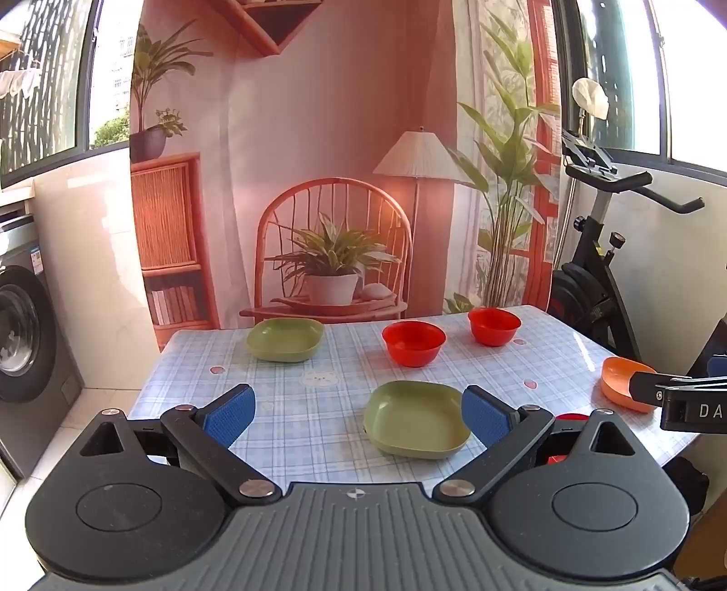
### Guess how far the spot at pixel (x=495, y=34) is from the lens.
About 63 centimeters from the camera.

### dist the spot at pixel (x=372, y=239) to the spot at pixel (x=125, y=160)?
I'd say 84 centimeters.

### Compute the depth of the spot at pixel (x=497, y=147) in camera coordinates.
Roughly 77 centimeters from the viewpoint.

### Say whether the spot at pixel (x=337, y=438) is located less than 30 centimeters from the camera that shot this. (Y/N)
N

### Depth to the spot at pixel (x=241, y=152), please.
It's roughly 67 centimeters from the lens.

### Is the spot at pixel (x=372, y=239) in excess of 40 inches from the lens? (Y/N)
N

